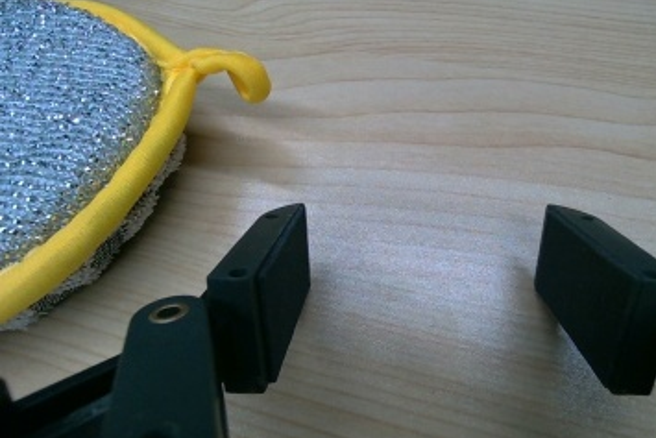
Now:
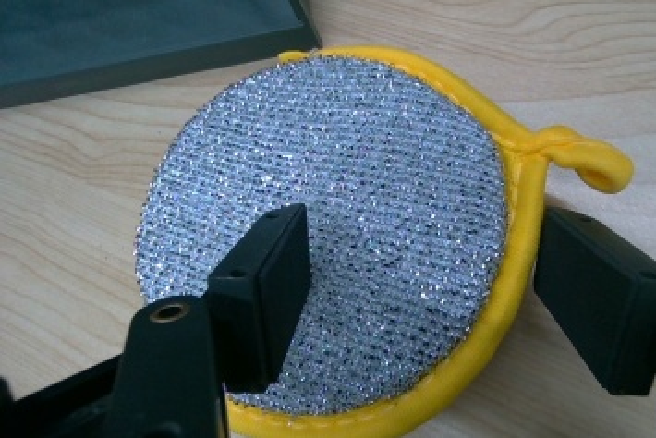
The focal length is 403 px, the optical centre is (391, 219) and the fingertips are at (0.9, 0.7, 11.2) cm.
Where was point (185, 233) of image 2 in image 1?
out of view
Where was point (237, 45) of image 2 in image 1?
out of view
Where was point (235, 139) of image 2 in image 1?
out of view
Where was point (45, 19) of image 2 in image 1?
out of view
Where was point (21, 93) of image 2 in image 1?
out of view
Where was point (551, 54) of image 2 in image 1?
[263, 29]
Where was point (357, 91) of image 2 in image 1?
[18, 18]
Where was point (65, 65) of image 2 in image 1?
out of view
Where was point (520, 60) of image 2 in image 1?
[235, 33]
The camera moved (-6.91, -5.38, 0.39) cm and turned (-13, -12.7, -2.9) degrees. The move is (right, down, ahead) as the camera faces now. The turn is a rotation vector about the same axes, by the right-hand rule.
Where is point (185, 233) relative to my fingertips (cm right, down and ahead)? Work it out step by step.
Match in image 1: out of view, so can't triangulate
Depth ≈ 11.7 cm
Right of the camera = (x − centre x) × depth / focal length = (185 − 391) × 11.7 / 403 = -6.0 cm
Down from the camera = (y − centre y) × depth / focal length = (233 − 219) × 11.7 / 403 = 0.4 cm
Offset = (right, down, depth) − fingertips = (-6.0, 0.4, 11.7) − (0.9, 0.7, 11.2) = (-6.9, -0.3, 0.5) cm
Between the fingers? no
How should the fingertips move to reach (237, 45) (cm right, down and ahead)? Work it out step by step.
Match in image 1: out of view, so can't triangulate
Depth ≈ 15.8 cm
Right of the camera = (x − centre x) × depth / focal length = (237 − 391) × 15.8 / 403 = -6.0 cm
Down from the camera = (y − centre y) × depth / focal length = (45 − 219) × 15.8 / 403 = -6.8 cm
Offset = (right, down, depth) − fingertips = (-6.0, -6.8, 15.8) − (0.9, 0.7, 11.2) = (-6.9, -7.5, 4.6) cm
Between the fingers? no
